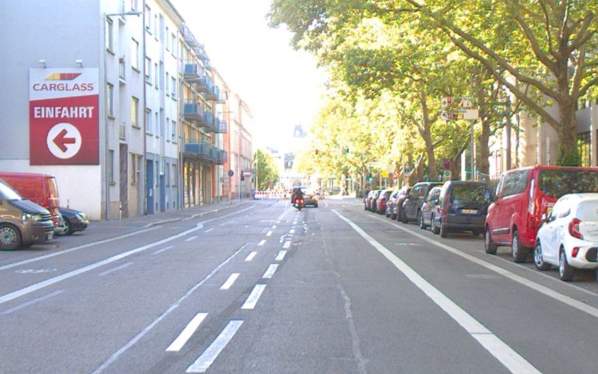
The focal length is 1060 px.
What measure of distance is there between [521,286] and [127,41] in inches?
1586

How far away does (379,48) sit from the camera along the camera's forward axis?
51412mm

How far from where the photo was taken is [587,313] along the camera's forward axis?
12602 millimetres

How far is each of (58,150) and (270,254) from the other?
87.6 ft

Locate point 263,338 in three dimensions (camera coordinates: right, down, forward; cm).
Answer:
(-36, 143, 1054)

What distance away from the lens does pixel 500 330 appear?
1103 cm

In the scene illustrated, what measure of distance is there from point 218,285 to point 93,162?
1264 inches

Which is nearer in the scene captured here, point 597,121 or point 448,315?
point 448,315

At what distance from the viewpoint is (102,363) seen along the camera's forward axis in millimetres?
9026

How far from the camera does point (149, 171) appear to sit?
62279 mm

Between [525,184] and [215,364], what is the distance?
1473 cm

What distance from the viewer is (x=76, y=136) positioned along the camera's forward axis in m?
46.4

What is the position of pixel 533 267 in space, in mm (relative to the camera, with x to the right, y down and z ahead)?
(4220, 1392, 19062)

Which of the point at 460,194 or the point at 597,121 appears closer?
the point at 460,194

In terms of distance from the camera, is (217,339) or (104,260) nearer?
(217,339)

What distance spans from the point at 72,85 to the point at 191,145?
27.8 meters

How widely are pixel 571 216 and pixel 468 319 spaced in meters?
7.09

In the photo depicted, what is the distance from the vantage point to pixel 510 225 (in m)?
23.7

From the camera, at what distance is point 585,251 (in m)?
18.1

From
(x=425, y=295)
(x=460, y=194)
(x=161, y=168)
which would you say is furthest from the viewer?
(x=161, y=168)

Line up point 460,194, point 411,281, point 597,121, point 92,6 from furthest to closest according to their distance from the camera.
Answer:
point 597,121
point 92,6
point 460,194
point 411,281

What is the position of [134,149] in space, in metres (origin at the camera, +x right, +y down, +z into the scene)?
(-8.58, -1.89, 55.91)

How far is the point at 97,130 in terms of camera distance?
46.5 meters
